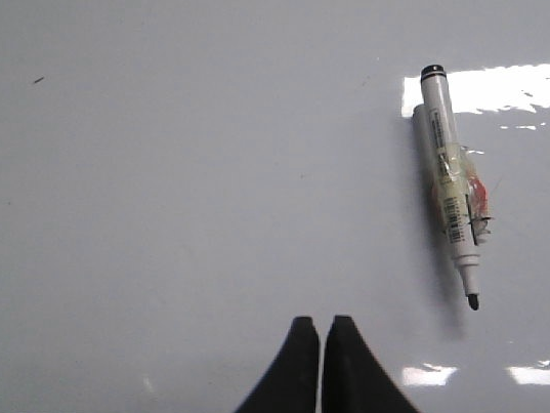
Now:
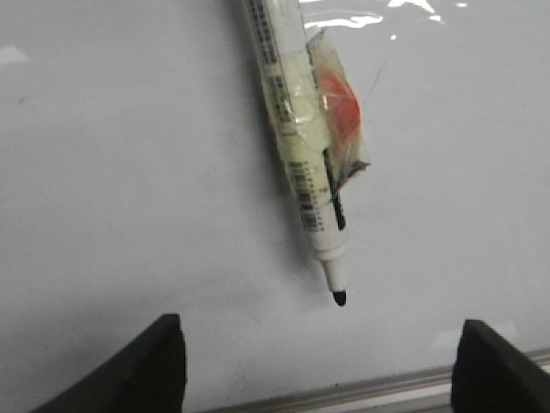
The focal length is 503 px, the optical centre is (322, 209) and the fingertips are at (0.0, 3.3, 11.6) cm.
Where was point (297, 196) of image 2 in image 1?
[448, 220]
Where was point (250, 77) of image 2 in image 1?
[422, 177]
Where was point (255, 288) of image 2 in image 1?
[409, 311]
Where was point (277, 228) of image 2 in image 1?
[428, 268]
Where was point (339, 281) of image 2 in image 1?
[473, 285]
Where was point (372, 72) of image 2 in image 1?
[495, 179]
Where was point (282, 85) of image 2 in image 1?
[445, 156]
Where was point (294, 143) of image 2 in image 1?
[449, 187]
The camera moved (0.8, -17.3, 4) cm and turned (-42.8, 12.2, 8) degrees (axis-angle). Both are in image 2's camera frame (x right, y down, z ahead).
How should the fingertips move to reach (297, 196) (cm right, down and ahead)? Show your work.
Match in image 1: (448, 220)
Lens distortion: small
Without the rotation = (448, 220) rotated by (42.8, -12.2, -8) degrees = (324, -247)
Shift in y = -247 - 196 = -443 px
Pixels from centre = -247 - 209 = -456 px
Depth = (focal length * move down - pixels from centre * move ahead) / shift = (503 * (-17.3) - (-456) * 4) / (-443) = (-8701.9 - (-1824)) / (-443) = -6877.9 / (-443) = 15.5 cm
Right of the camera = (x - centre x) * depth / focal length = (297 - 322) * 15.5 / 503 = -0.8 cm
Down from the camera = (y - centre y) * depth / focal length = (196 - 209) * 15.5 / 503 = -0.4 cm
Offset = (right, down, depth) - fingertips = (-0.8, -0.4, 15.5) - (0.0, 3.3, 11.6) = (-0.8, -3.7, 3.9) cm
Between the fingers? no
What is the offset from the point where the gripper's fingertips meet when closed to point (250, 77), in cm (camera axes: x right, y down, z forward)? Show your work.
Match in image 1: (422, 177)
Lens distortion: small
Without the rotation = (422, 177) rotated by (42.8, -12.2, -8) degrees = (285, -327)
Shift in y = -327 - 77 = -404 px
Pixels from centre = -327 - 209 = -536 px
Depth = (focal length * move down - pixels from centre * move ahead) / shift = (503 * (-17.3) - (-536) * 4) / (-404) = (-8701.9 - (-2144)) / (-404) = -6557.9 / (-404) = 16.2 cm
Right of the camera = (x - centre x) * depth / focal length = (250 - 322) * 16.2 / 503 = -2.3 cm
Down from the camera = (y - centre y) * depth / focal length = (77 - 209) * 16.2 / 503 = -4.3 cm
Offset = (right, down, depth) - fingertips = (-2.3, -4.3, 16.2) - (0.0, 3.3, 11.6) = (-2.3, -7.6, 4.6) cm
Between the fingers? no
